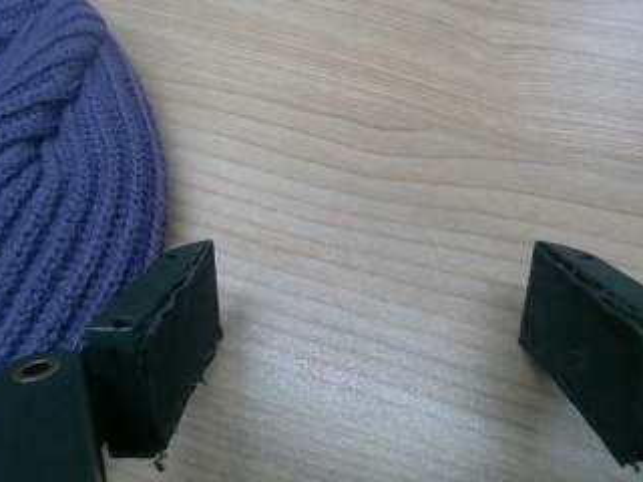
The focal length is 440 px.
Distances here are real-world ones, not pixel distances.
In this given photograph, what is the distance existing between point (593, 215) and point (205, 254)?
4.04 inches

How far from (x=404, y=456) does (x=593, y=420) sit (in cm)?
3.8

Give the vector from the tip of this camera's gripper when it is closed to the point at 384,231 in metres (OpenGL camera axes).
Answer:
(0.005, 0.009, -0.004)

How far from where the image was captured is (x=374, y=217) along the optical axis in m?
0.12

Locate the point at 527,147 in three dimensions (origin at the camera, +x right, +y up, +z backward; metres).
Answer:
(0.062, 0.028, -0.129)

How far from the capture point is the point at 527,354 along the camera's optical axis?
0.10 meters

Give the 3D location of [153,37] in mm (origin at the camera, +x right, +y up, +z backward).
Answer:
(-60, 73, -157)

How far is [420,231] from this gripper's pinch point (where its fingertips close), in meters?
0.02

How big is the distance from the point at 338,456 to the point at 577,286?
5.8 centimetres

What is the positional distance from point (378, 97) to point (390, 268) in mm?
60

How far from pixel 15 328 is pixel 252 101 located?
9.0cm

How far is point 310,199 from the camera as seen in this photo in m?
0.12

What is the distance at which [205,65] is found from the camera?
149 millimetres

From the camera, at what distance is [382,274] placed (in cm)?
11.1

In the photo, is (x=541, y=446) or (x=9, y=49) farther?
(x=9, y=49)

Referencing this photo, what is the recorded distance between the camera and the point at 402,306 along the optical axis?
0.350 ft

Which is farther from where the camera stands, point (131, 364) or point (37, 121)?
point (37, 121)

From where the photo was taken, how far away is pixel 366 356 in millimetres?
101

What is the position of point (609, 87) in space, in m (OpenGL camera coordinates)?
(0.095, 0.050, -0.140)

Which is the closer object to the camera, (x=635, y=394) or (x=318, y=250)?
(x=635, y=394)

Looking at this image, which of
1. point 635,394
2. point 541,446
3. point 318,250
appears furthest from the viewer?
point 318,250

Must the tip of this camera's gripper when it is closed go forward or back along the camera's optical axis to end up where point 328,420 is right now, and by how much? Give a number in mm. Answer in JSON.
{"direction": "back", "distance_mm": 17}

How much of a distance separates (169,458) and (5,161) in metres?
0.07

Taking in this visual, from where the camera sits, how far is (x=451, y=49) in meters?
0.15

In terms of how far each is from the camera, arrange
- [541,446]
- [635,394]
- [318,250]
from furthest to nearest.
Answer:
[318,250]
[541,446]
[635,394]

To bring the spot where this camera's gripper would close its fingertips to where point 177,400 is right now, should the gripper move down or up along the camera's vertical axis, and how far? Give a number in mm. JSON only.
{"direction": "down", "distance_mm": 20}

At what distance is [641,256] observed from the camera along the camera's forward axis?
0.11 metres
